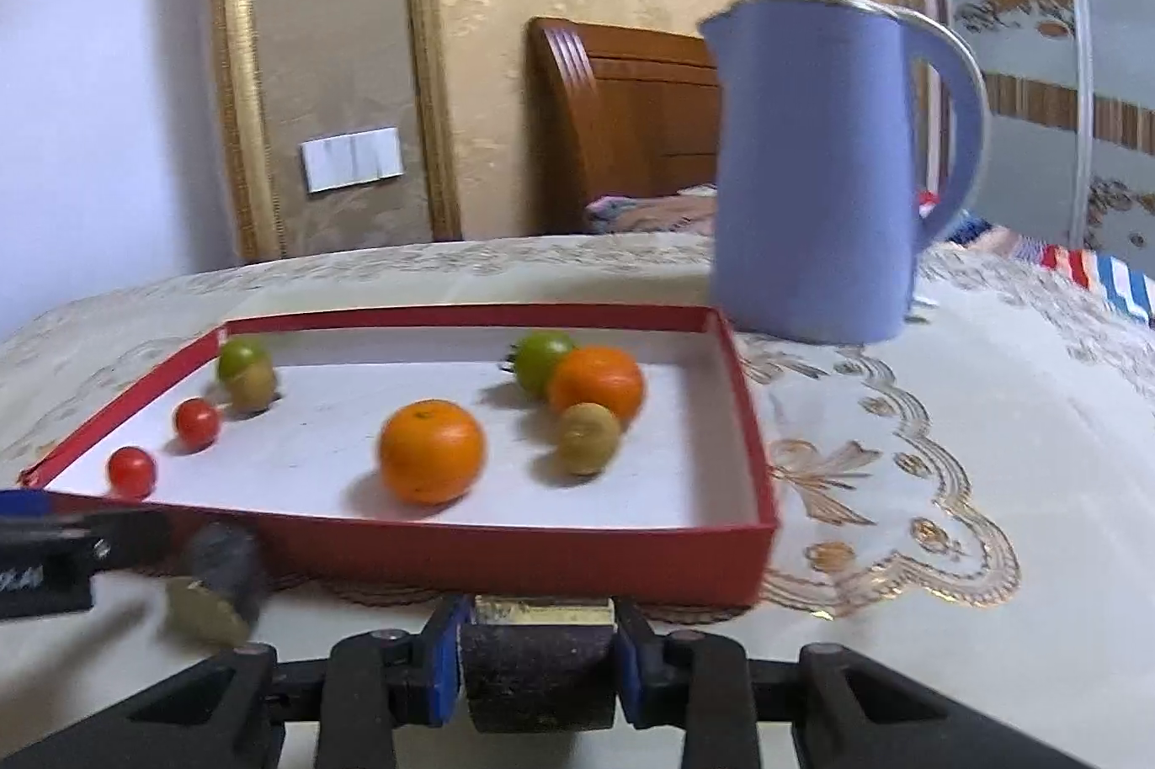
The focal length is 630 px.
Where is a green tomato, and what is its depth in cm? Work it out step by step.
Pixel: (539, 352)
Endpoints: (519, 384), (555, 330)
Size in pixels = √((555 - 519)² + (384 - 330)²) = 65 px
Physical size ≈ 3.2 cm
Distance = focal length · physical size / size in pixels = 630 · 3.2 / 65 = 31.0 cm
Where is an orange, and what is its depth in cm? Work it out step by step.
Pixel: (431, 447)
Endpoints: (377, 451), (484, 451)
Size in pixels = 484 - 377 = 107 px
Physical size ≈ 4.1 cm
Distance = focal length · physical size / size in pixels = 630 · 4.1 / 107 = 24.1 cm
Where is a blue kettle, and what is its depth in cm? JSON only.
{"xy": [819, 230], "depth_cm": 34.3}
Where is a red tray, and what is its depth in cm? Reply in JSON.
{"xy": [529, 538], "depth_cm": 18.0}
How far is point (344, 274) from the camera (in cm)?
58.2
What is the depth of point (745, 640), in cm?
17.8
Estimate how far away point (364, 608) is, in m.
0.201
